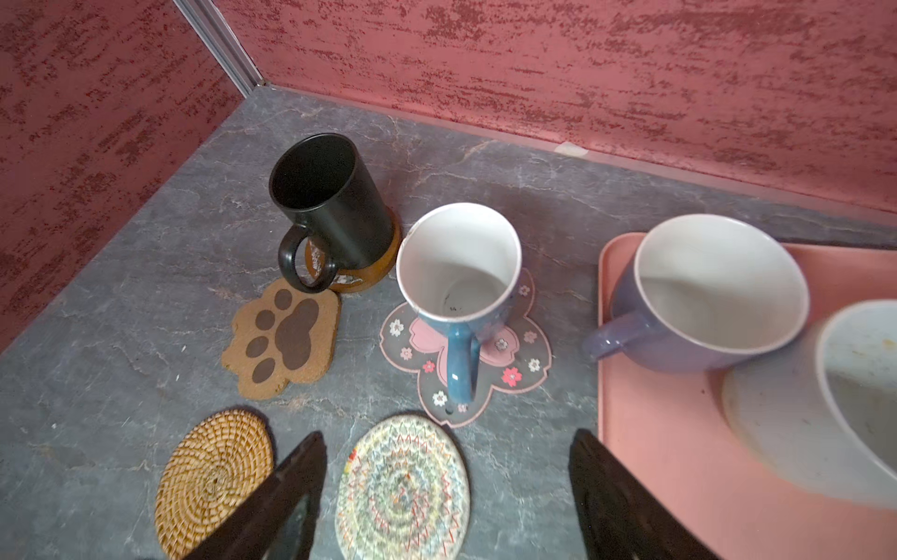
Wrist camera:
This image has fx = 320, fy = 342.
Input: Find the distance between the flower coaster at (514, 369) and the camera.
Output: 267 millimeters
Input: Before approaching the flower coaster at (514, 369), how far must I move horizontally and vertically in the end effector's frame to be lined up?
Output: Right by 63 millimeters and down by 102 millimeters
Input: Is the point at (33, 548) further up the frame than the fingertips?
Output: No
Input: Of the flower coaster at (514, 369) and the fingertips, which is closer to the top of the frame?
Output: The flower coaster at (514, 369)
